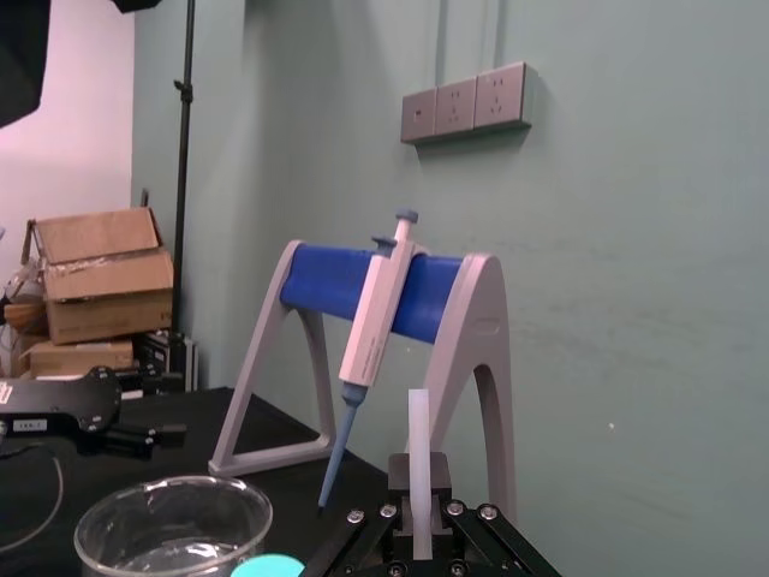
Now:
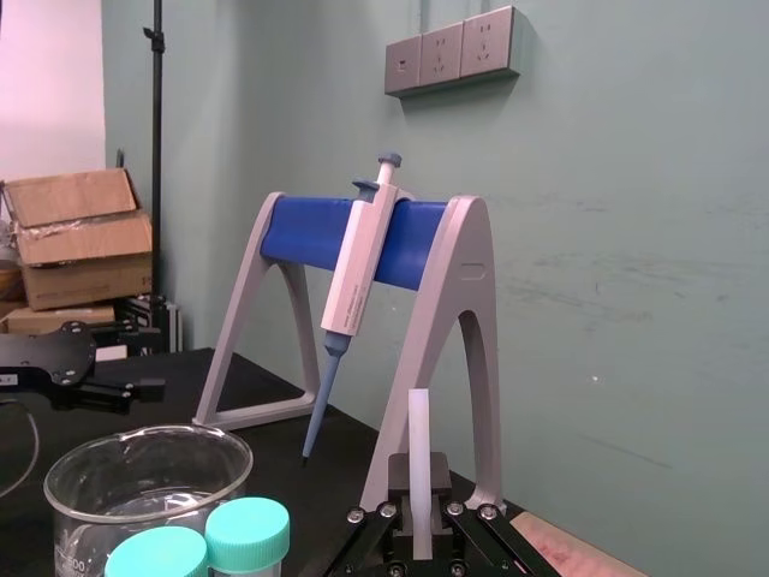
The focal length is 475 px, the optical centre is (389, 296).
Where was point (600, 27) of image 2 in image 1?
[608, 83]
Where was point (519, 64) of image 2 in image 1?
[531, 116]
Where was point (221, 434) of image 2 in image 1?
[243, 486]
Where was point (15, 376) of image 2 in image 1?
[44, 422]
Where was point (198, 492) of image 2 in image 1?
[218, 543]
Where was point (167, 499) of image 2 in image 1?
[188, 549]
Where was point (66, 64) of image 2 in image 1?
[99, 110]
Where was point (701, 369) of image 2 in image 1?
[719, 419]
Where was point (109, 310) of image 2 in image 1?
[128, 345]
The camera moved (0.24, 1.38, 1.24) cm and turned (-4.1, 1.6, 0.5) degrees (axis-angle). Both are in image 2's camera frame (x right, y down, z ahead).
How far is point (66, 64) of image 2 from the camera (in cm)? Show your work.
Same point in image 1: (99, 110)
Lens distortion: small
Without the rotation = (99, 110) rotated by (4.1, -1.6, -0.5) degrees = (69, 69)
Parallax in y = 69 - 64 = 5 px, too small to triangulate
Estimated depth ≈ 217.2 cm
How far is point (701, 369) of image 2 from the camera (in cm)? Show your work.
Same point in image 1: (719, 419)
Lens distortion: small
Without the rotation = (719, 419) rotated by (4.1, -1.6, -0.5) degrees = (696, 379)
Parallax in y = 379 - 369 = 10 px
Pixels from centre = 379 - 296 = 83 px
Depth = (focal length · move down - pixels from centre · move ahead) / parallax = (475 · 1.38 - 83 · 1.24) / 10 = (655.5 - 102.92) / 10 = 552.58 / 10 = 55.3 cm
